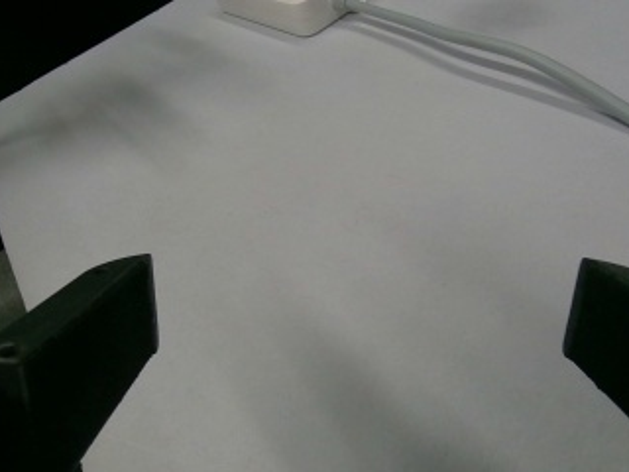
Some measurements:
<question>How far away from the viewer does the surface at (287, 303) sit? Give it in inches.</question>
<answer>About 7.6 in from the camera.</answer>
<question>Depth to the surface at (433, 34), please. Give it in inches.</question>
<answer>Close to 11.2 in.</answer>
<question>Taking the surface at (134, 425) as the closer one, how much farther is the surface at (301, 107)? Give it in inches.</question>
<answer>The surface at (301, 107) is 4.2 in farther back.</answer>
<question>Find the depth of the surface at (417, 219). Give it in inches.</question>
<answer>Roughly 7.8 in.</answer>
<question>Is the surface at (57, 299) farther from the camera than the surface at (606, 36), or is it the other way around?</question>
<answer>It would be the surface at (606, 36).</answer>
